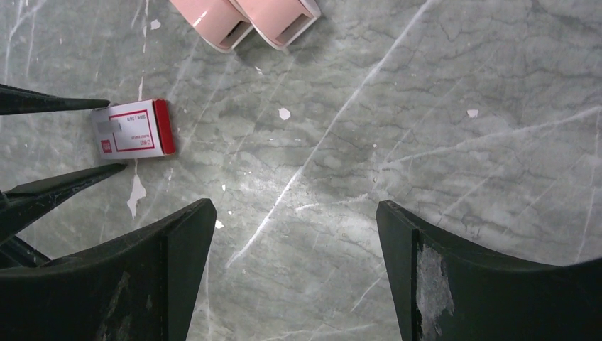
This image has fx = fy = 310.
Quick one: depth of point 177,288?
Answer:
10.7 cm, roughly.
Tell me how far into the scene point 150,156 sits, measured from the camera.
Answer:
Maybe 21.8 cm.
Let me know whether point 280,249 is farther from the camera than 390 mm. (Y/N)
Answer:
N
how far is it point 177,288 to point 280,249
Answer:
That's roughly 9.9 cm.
